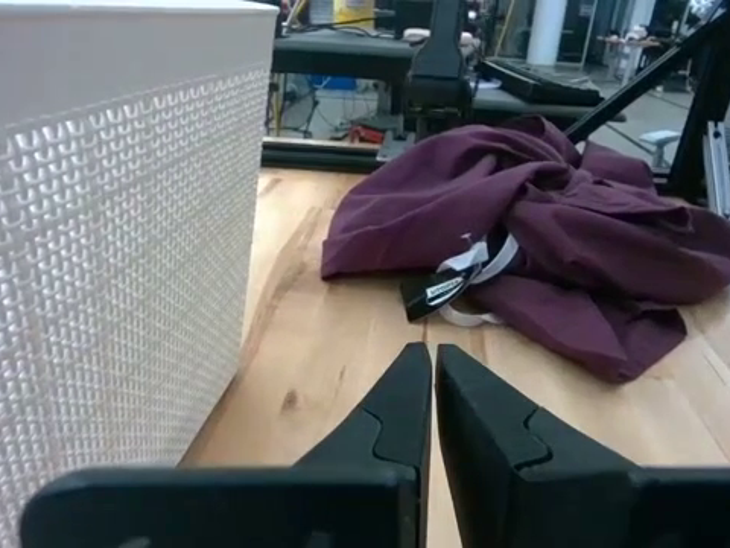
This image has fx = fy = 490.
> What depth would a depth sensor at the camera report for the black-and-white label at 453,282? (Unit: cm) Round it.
43 centimeters
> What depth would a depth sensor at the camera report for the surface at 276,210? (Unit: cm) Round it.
64 centimeters
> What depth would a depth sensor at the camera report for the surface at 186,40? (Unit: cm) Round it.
18 centimeters
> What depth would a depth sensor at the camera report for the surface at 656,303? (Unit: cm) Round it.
44 centimeters
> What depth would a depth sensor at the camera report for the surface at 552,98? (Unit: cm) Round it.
107 centimeters
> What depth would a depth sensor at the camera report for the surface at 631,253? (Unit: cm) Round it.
42 centimeters
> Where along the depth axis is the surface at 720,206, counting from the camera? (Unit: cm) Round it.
68 centimeters
